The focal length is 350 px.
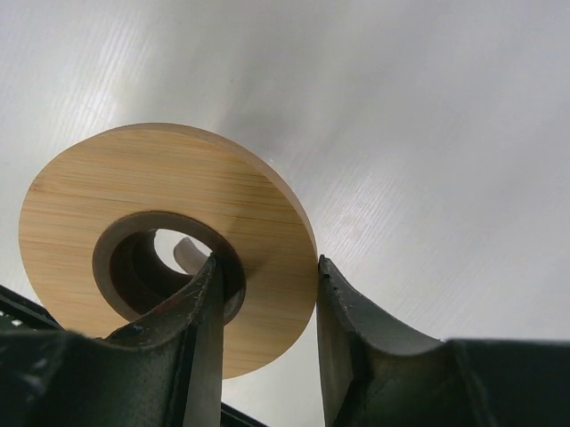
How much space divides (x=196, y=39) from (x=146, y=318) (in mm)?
261

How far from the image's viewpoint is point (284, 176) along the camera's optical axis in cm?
30.9

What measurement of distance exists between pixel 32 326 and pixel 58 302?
0.292m

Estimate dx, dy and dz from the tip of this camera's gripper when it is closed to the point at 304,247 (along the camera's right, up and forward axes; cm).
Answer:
(1.1, 0.8, -1.8)

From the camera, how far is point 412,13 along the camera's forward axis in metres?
0.267

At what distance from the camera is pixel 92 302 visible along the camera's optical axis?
14.7 cm

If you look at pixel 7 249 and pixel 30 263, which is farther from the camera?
pixel 7 249

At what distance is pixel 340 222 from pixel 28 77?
0.977ft

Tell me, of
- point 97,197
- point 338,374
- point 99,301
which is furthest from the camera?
point 99,301

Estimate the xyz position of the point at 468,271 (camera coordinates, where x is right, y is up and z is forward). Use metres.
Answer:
(0.173, -0.052, 0.327)

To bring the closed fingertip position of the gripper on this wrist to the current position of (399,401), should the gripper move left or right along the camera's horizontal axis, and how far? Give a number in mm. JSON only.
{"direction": "right", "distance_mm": 21}

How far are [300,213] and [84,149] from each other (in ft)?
0.257

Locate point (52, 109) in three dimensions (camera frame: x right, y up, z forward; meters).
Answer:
(-0.203, 0.093, 0.301)

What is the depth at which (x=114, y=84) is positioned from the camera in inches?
11.50

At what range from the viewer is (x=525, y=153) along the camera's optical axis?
292mm

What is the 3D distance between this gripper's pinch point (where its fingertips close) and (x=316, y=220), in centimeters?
17.4

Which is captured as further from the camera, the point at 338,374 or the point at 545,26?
the point at 545,26

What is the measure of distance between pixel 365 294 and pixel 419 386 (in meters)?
0.304

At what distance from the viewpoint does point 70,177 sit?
0.401 ft

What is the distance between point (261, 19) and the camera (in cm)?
27.3

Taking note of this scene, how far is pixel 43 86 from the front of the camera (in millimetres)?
295

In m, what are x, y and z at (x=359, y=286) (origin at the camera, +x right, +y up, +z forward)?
(0.072, -0.067, 0.336)

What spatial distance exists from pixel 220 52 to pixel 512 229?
0.298m

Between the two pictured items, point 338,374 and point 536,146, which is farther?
point 536,146

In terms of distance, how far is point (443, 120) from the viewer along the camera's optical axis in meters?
0.288

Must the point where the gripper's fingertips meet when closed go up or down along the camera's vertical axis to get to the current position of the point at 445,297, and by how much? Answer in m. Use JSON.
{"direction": "down", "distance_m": 0.058}

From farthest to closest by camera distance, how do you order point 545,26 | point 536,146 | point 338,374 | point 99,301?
point 536,146 > point 545,26 > point 99,301 > point 338,374
